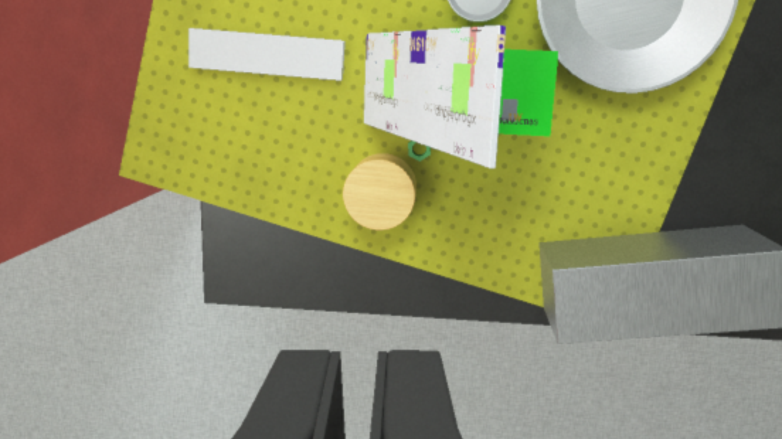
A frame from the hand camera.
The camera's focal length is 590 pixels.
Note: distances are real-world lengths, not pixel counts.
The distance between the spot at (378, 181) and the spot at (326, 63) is 0.114 m.
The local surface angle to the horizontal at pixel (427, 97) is 63°.
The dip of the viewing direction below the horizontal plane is 74°.
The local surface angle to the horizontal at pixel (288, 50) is 0°.
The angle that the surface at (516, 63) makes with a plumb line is 90°.
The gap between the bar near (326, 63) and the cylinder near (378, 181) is 0.072 m.
